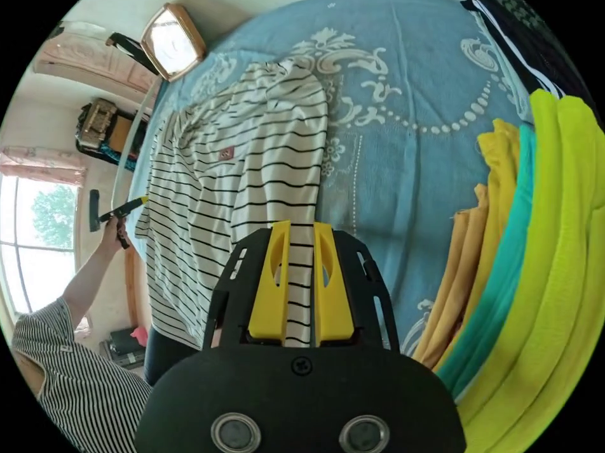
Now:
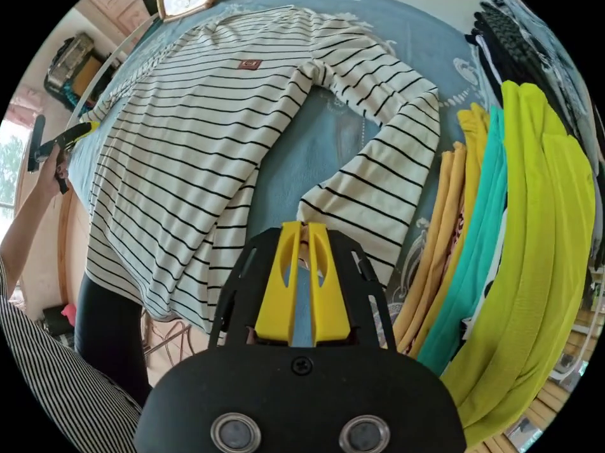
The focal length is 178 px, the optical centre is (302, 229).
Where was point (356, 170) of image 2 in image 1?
hidden
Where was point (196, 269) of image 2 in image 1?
hidden
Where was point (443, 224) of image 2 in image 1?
[444, 314]
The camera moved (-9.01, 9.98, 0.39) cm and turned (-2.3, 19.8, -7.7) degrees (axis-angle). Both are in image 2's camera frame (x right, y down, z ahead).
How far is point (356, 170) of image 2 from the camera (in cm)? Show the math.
Same point in image 1: hidden, so can't triangulate
Depth ≈ 19.4 cm
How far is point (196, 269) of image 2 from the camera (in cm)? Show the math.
Same point in image 1: hidden, so can't triangulate
Depth ≈ 20.3 cm
